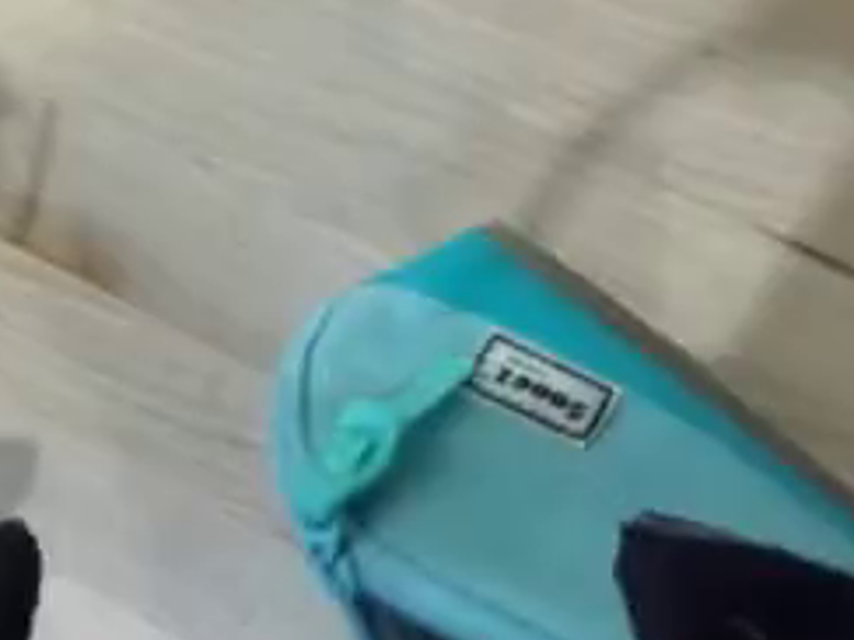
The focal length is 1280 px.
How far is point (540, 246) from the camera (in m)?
0.337
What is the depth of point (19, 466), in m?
0.406
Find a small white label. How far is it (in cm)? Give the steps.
Pixel: (519, 379)
Endpoints: (481, 357), (604, 418)
Span in pixels = √((604 − 481)² + (418 − 357)²) = 137 px
Actual span ≈ 3.1 cm
Distance from the camera = focal length × actual span ÷ span in pixels = 1280 × 3.1 ÷ 137 = 29.0 cm
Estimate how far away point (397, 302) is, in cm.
31.0
